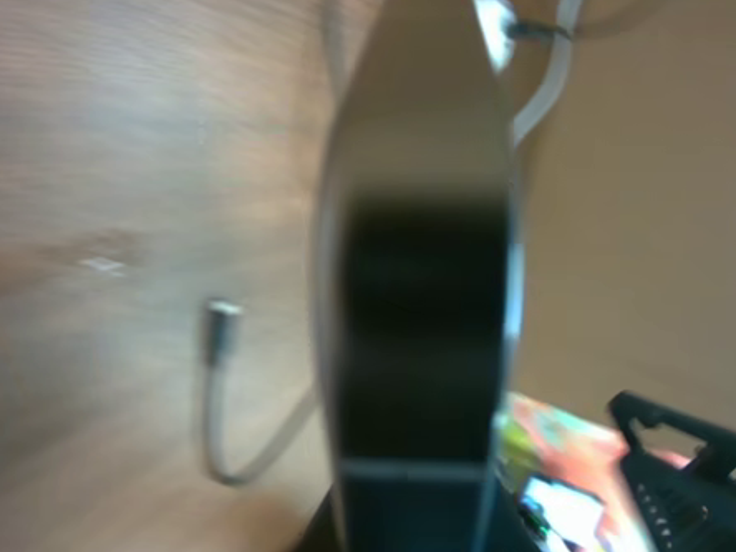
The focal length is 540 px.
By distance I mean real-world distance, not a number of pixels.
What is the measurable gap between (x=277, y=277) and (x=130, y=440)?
0.392ft

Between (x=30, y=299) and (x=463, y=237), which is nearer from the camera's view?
(x=463, y=237)

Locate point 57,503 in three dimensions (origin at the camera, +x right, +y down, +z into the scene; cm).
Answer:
(-13.6, 10.0, 24.4)

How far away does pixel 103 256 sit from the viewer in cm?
22.3

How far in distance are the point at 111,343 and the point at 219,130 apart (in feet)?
0.351

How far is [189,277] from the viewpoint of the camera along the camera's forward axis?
0.881 ft

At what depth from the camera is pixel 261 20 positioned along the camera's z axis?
0.833 feet

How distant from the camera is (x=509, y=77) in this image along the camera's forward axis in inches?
23.90

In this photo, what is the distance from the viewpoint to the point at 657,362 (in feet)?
2.675

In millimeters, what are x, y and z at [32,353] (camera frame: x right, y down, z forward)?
(-126, 29, 210)

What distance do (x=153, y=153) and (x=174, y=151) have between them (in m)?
0.011

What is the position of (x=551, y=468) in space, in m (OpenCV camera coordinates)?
(0.787, 0.826, 2.243)

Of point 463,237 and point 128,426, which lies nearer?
point 463,237

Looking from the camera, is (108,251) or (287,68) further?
(287,68)

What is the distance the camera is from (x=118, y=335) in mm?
243

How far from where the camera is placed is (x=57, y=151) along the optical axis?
193mm

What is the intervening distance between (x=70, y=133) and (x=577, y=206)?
0.765m

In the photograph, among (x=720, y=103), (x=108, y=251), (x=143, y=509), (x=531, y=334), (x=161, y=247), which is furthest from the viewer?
(x=531, y=334)

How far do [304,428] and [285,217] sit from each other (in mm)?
195

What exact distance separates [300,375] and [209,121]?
213 millimetres

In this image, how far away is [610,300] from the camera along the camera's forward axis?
0.829 m

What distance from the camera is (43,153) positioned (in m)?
0.190

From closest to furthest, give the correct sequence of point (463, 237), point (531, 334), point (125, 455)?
point (463, 237)
point (125, 455)
point (531, 334)
